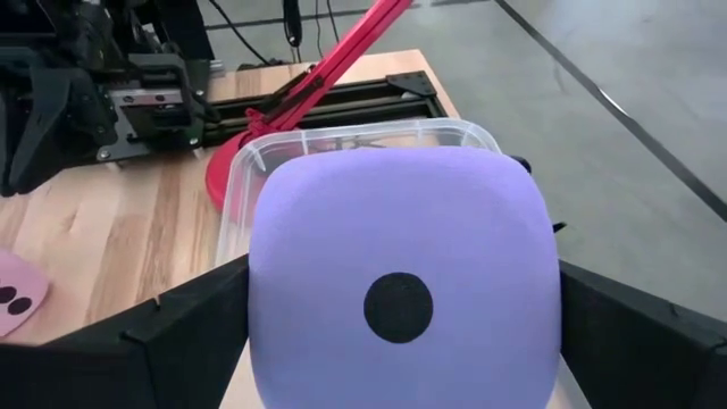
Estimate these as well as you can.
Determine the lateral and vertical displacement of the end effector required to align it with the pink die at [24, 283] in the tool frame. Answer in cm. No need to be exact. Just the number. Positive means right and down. -31, 12
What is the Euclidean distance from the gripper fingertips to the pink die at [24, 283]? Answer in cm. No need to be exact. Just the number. 38
